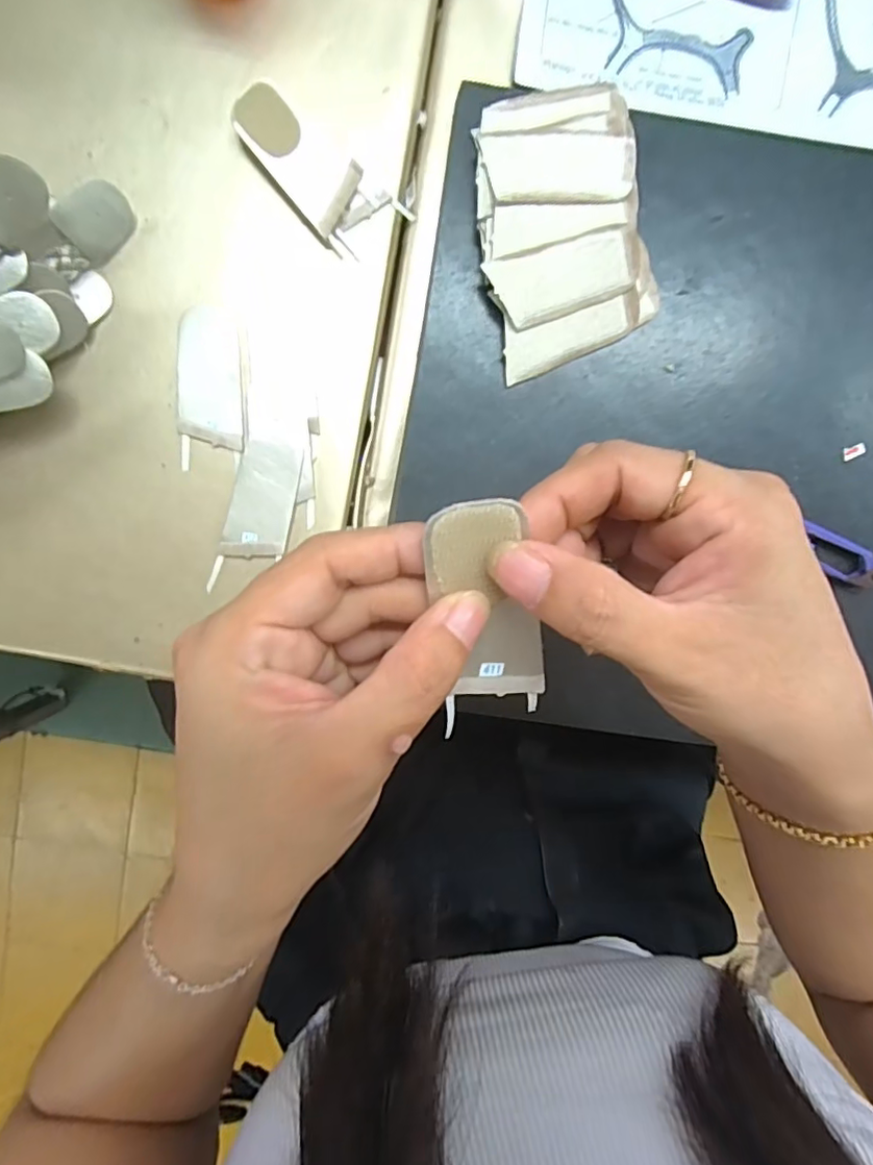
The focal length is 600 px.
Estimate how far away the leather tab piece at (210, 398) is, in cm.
30.8
